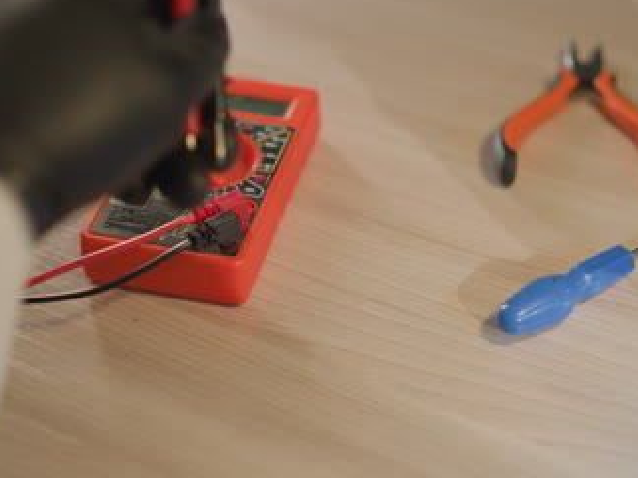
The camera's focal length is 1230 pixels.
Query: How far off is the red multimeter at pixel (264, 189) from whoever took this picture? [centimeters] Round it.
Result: 54 centimeters
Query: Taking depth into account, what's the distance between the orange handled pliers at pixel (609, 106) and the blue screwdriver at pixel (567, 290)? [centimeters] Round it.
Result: 14 centimeters
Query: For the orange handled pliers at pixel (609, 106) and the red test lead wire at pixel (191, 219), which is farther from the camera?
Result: the orange handled pliers
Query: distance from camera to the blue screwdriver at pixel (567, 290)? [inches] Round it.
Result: 20 inches
